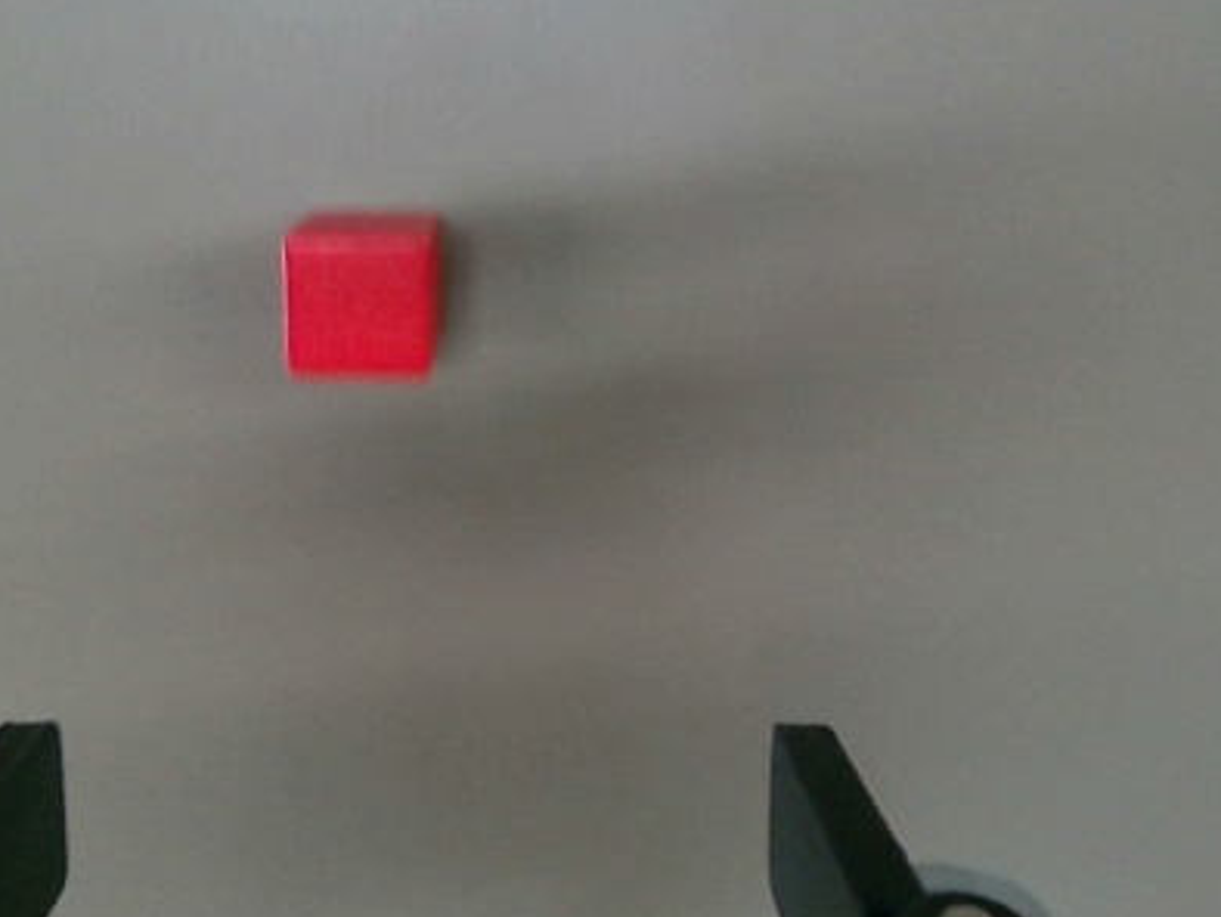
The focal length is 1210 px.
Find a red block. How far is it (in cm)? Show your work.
Location: (357, 267)
Edges: (286, 295), (438, 295)
Span in pixels = 438 − 286 = 152 px
Physical span ≈ 5.0 cm
Depth = focal length × physical span ÷ span in pixels = 1210 × 5.0 ÷ 152 = 39.8 cm
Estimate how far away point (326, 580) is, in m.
0.481
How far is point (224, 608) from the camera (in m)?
0.486
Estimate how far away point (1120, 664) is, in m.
0.476
